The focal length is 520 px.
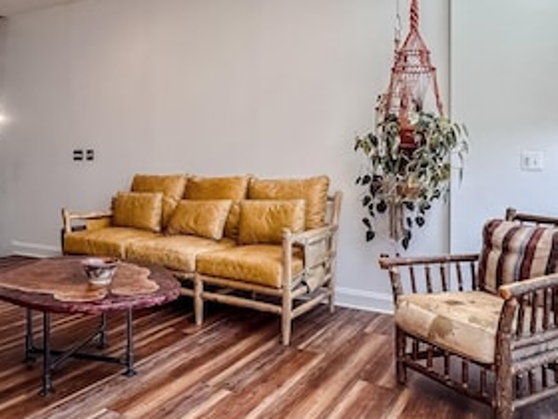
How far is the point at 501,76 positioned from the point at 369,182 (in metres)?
1.19

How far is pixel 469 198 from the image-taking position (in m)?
4.00

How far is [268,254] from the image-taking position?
3.82 metres

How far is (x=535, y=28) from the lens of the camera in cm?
369

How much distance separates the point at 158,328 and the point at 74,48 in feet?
11.7

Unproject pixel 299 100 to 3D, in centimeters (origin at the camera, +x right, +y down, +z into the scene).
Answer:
(15, -96, 450)

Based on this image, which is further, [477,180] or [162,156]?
[162,156]

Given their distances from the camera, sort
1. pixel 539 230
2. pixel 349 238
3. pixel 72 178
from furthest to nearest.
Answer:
pixel 72 178 > pixel 349 238 > pixel 539 230

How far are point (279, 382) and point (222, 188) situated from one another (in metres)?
2.00

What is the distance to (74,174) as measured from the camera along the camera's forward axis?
5.80 metres

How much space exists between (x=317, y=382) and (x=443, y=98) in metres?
2.27

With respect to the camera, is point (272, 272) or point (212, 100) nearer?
point (272, 272)

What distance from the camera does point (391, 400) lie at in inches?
114

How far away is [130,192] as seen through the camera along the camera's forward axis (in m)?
5.04

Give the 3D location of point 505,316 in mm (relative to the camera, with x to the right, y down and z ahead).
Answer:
(968, 448, 2509)

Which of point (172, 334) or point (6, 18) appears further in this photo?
point (6, 18)

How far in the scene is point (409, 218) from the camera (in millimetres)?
4160

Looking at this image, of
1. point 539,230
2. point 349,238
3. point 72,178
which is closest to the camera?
point 539,230

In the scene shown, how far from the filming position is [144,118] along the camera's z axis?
17.3ft

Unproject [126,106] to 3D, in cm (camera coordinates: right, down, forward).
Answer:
(-167, -112, 536)

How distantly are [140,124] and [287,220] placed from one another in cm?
218

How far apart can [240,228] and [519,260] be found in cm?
204

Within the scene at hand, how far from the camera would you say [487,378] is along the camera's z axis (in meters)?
3.16
